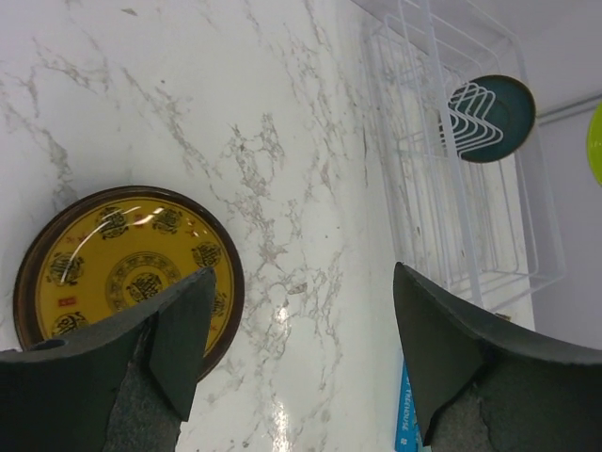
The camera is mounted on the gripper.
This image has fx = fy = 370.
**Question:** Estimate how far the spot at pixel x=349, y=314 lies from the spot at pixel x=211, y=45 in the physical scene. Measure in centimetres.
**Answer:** About 31.8 centimetres.

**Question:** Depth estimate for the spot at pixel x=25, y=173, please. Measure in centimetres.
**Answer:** Roughly 24.8 centimetres from the viewpoint.

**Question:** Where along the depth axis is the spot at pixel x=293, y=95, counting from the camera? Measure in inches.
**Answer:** Approximately 16.5 inches.

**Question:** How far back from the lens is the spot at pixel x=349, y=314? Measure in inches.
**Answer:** The camera is 16.6 inches from the spot at pixel x=349, y=314.

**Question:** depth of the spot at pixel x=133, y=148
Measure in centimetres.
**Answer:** Its depth is about 29.6 centimetres.

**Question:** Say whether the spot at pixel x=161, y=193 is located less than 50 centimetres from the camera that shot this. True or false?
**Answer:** true

